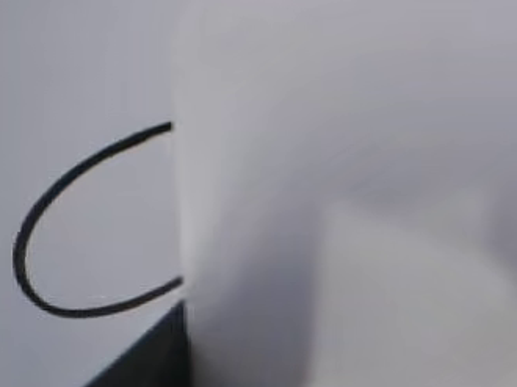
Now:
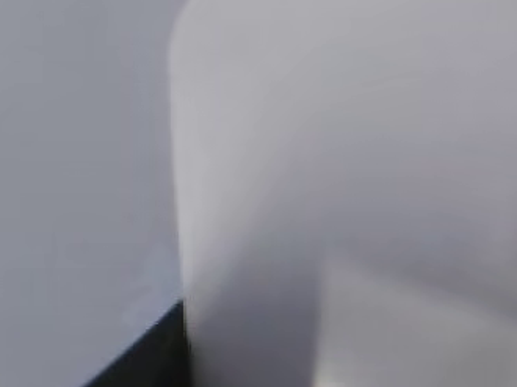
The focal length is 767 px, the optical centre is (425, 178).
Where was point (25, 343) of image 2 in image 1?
out of view
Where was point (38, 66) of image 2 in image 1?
out of view
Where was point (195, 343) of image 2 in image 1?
on the gripper
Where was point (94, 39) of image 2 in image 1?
out of view
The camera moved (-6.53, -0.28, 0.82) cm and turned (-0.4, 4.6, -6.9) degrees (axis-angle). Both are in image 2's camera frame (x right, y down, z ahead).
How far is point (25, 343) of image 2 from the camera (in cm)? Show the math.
In image 1: out of view, so can't triangulate
Depth ≈ 13.3 cm
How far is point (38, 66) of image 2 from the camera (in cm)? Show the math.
In image 1: out of view, so can't triangulate
Depth ≈ 11.4 cm
